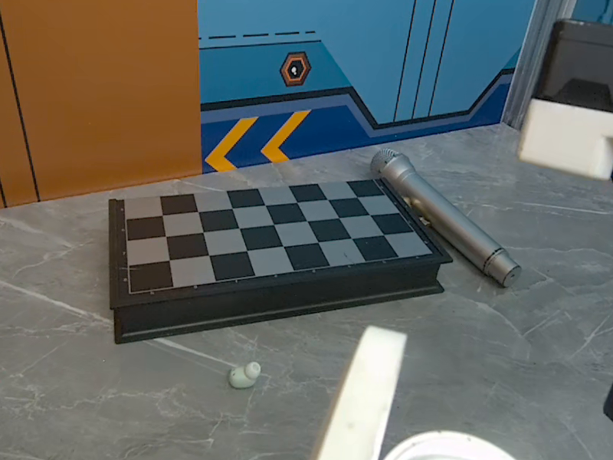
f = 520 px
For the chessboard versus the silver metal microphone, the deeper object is the silver metal microphone.
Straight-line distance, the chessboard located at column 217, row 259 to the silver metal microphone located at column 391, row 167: 10.9 inches.
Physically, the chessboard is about 12.3 inches in length.
